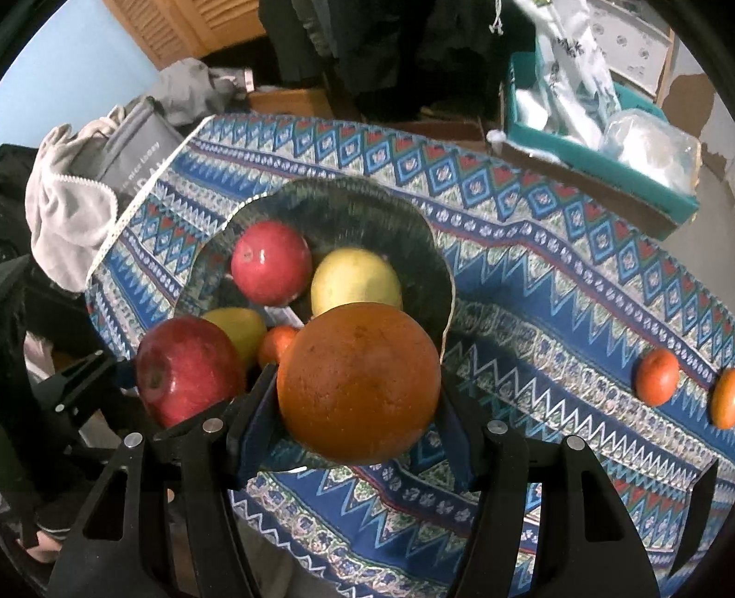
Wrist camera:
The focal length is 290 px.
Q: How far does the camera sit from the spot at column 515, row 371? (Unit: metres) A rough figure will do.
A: 0.17
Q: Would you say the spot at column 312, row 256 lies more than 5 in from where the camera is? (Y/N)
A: Y.
